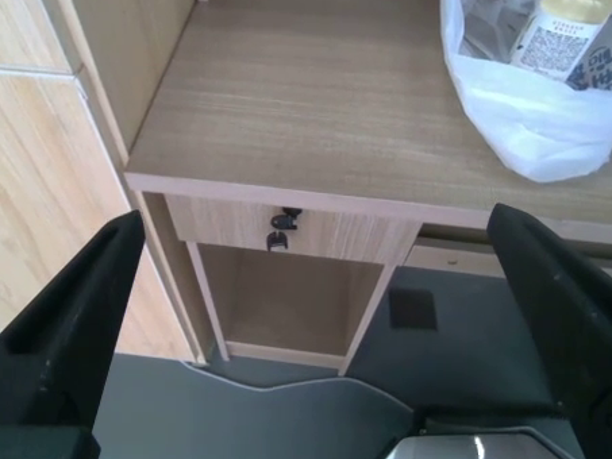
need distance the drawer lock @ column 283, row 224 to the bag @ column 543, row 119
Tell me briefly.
Around 26.3 centimeters.
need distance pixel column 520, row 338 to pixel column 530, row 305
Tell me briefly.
Around 113.3 centimeters.
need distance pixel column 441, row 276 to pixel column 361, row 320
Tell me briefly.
Around 53.0 centimeters.
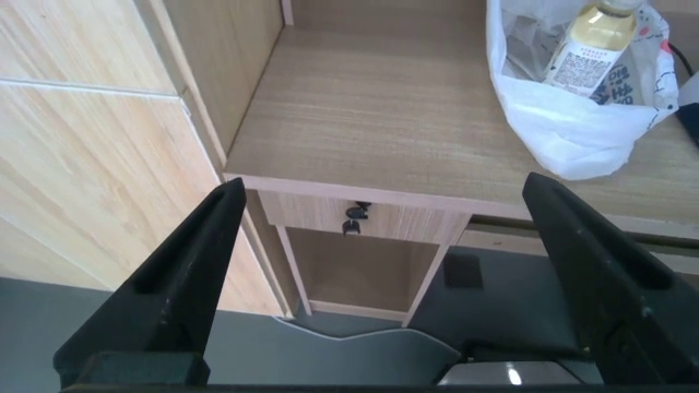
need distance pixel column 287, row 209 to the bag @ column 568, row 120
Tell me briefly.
Around 35.1 centimeters.
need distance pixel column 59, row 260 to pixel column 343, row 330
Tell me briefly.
Around 69.3 centimeters.
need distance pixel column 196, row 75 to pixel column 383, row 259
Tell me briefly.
Around 73.3 centimeters.
